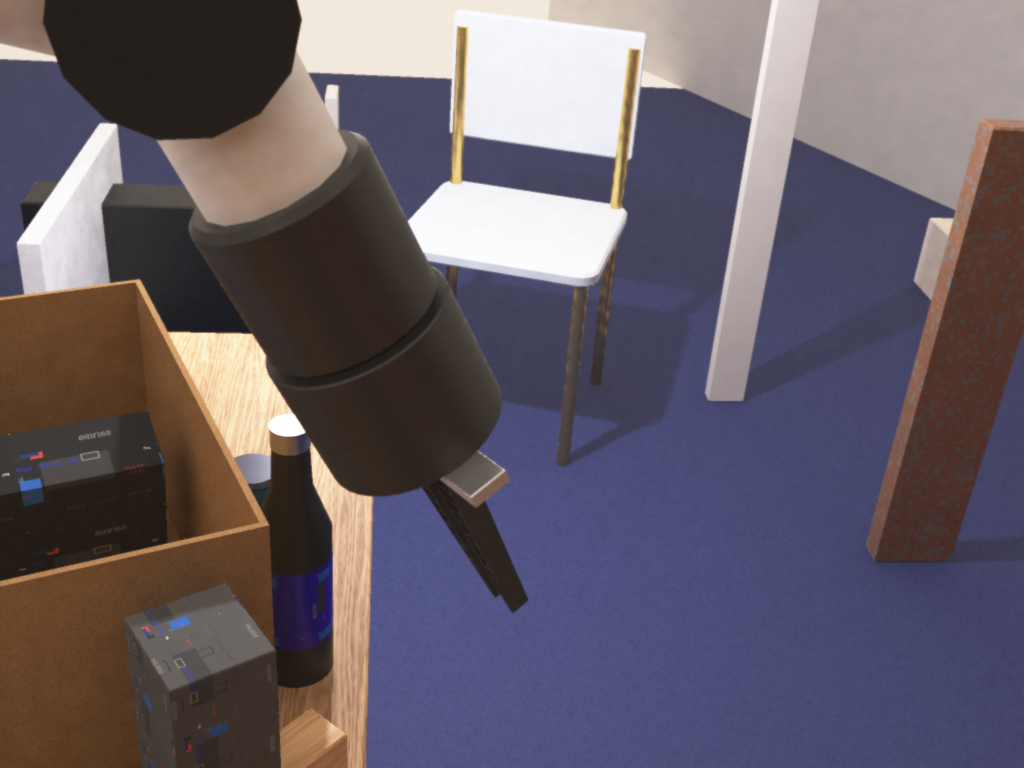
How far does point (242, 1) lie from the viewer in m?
0.342

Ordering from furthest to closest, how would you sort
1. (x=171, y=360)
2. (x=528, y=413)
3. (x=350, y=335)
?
(x=528, y=413)
(x=171, y=360)
(x=350, y=335)

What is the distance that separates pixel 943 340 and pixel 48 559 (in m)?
1.647

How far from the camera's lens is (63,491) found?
910 mm

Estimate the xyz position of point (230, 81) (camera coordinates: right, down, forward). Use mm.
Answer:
(-84, -90, 352)

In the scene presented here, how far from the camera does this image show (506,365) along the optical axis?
2969 mm

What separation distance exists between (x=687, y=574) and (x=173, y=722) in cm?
170.8

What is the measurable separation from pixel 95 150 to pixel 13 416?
1.751 meters

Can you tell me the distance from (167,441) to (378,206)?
0.721 metres

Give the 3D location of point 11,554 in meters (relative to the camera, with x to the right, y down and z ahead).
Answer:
(-0.393, 0.134, 0.931)

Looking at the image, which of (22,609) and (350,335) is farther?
(22,609)

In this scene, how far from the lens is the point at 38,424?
1.095 meters

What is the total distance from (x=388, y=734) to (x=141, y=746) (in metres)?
1.170

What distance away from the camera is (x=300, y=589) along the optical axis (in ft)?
2.973

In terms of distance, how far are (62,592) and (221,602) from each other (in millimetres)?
96

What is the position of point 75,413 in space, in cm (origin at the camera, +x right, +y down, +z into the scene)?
(-40.8, 2.8, 110.7)

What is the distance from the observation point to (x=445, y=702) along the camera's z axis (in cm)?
195.5

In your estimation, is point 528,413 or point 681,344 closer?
point 528,413

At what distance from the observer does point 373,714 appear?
192.1 centimetres

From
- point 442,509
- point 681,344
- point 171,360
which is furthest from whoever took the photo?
point 681,344

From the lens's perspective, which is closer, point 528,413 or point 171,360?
point 171,360

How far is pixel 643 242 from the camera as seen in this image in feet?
12.218

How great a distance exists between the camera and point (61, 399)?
109.4 centimetres
